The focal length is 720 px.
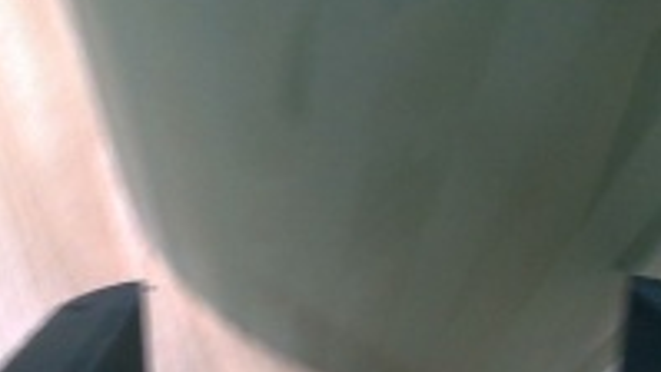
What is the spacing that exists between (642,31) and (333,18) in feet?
0.10

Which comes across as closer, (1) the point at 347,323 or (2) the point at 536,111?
(2) the point at 536,111

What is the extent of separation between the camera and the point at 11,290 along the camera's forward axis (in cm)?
14.5

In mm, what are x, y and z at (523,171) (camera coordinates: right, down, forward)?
(23, -2, 86)

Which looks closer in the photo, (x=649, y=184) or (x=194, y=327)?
(x=649, y=184)

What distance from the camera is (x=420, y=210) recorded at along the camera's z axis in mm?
95

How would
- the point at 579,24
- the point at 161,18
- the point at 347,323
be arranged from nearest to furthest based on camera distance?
the point at 579,24 < the point at 161,18 < the point at 347,323

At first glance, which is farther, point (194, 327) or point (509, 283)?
point (194, 327)

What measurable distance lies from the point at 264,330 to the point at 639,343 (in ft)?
0.24

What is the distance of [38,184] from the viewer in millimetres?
165

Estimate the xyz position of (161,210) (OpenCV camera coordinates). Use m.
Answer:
(-0.032, 0.005, 0.137)

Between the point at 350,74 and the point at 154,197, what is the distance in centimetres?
6.5

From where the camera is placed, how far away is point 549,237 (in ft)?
0.31

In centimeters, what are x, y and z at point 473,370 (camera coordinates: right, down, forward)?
(2.5, 3.3, 12.6)

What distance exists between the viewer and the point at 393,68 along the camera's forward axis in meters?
0.08

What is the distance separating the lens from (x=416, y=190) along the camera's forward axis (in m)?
0.09

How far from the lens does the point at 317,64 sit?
0.08 m

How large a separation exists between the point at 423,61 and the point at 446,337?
0.181ft

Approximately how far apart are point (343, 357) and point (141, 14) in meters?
0.07

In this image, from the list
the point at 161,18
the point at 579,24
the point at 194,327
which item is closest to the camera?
the point at 579,24

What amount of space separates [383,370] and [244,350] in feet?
0.10

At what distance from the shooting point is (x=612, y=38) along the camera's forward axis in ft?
0.23

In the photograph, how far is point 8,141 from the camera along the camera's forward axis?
173 millimetres
